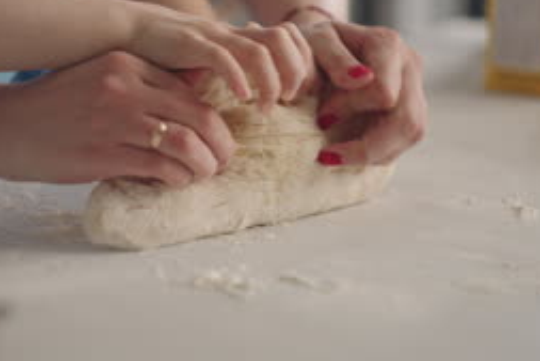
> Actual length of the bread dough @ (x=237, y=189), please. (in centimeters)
18.5 centimeters
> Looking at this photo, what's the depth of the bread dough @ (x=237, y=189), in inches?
34.5 inches
